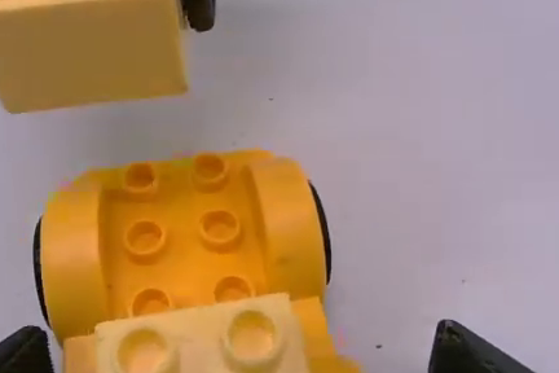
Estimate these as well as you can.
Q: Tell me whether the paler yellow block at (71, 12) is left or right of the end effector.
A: Left.
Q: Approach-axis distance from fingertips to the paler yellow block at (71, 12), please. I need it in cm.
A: About 0.6 cm.
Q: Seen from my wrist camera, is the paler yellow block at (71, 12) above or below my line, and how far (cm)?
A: Up by 6.1 cm.
